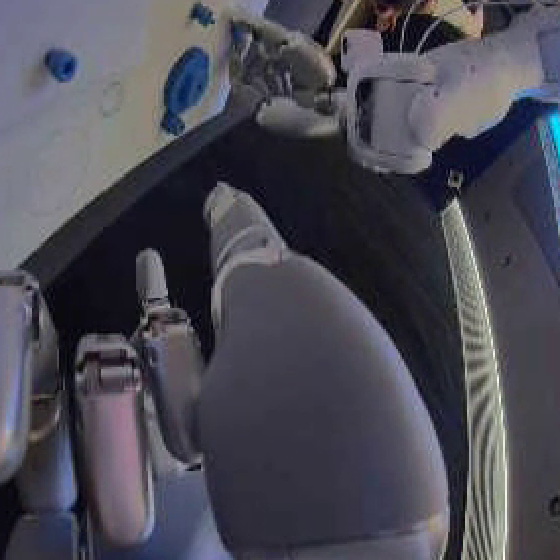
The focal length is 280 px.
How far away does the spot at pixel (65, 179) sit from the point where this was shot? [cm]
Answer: 16.9
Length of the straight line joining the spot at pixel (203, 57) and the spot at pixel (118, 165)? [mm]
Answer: 124
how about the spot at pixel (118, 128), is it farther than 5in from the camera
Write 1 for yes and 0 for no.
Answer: 1
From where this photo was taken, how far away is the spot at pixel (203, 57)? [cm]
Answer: 24.1
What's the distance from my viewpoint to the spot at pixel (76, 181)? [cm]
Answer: 18.3
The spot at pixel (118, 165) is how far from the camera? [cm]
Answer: 23.5
